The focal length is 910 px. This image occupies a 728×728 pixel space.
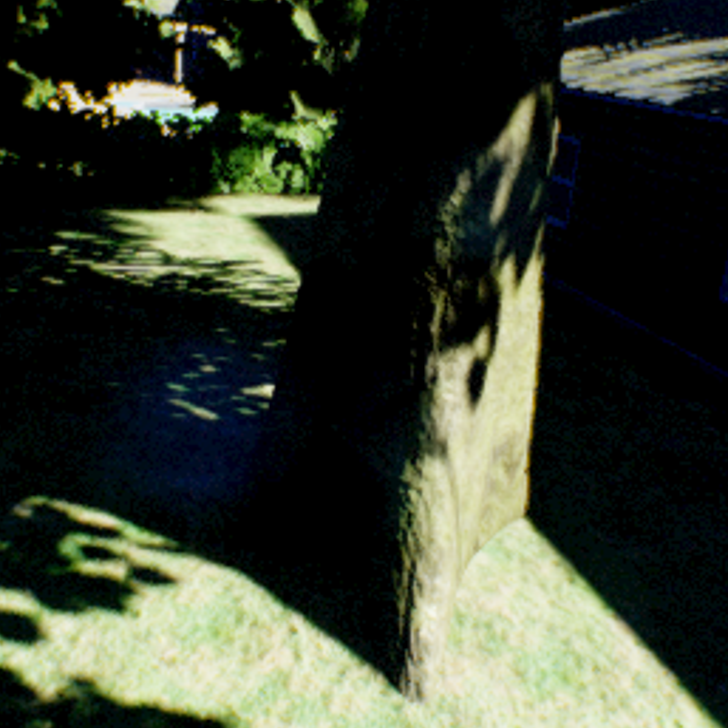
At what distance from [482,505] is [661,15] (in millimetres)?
12681

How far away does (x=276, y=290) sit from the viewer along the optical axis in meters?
14.4

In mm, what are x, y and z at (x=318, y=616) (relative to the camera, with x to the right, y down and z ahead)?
(-329, 1824, 6767)

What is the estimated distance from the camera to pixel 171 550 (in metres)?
7.36

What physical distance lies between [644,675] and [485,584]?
137cm

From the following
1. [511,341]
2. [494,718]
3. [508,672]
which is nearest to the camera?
[494,718]

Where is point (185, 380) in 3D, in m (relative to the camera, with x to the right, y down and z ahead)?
(-2.07, 0.18, 10.60)

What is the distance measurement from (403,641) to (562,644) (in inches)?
51.0

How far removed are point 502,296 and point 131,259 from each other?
9875 mm

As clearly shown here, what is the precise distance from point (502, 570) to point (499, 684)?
138 cm

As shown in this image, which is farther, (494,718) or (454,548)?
(454,548)

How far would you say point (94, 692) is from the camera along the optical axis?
583 centimetres

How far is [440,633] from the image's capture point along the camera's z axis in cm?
625

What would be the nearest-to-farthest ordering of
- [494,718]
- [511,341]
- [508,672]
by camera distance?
1. [494,718]
2. [508,672]
3. [511,341]

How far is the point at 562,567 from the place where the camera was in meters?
7.68

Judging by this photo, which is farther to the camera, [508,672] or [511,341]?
[511,341]

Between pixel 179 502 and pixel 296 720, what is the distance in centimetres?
275

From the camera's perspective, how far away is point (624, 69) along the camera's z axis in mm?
13222

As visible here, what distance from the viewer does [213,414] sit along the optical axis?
9.81 m

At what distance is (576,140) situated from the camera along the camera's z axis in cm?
1526

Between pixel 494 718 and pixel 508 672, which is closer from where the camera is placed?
pixel 494 718

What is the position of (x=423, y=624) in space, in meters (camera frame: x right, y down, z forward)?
(0.40, 1.73, 6.20)

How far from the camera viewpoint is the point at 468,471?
688cm
